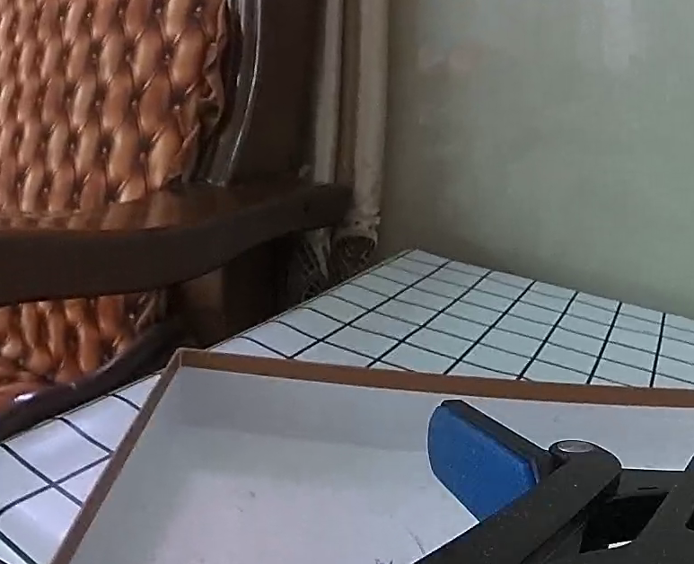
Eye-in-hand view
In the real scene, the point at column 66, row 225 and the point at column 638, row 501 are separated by 0.399 m, point to point.
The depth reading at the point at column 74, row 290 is 0.407 m.
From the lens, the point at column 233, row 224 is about 0.549 m away.
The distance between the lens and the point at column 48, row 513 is 0.269 m.
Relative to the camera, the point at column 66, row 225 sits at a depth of 0.411 m.
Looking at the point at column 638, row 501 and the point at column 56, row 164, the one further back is the point at column 56, row 164.
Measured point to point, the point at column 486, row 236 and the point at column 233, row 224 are 0.310 m apart.
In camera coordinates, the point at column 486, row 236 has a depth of 0.734 m.
